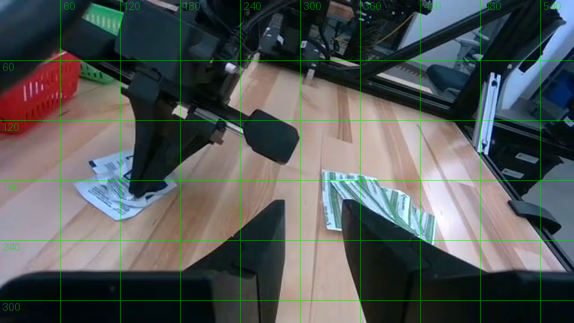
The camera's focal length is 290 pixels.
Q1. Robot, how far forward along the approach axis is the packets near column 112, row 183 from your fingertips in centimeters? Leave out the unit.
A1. 11.5

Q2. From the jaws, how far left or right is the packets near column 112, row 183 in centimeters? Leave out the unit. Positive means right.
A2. -15.2

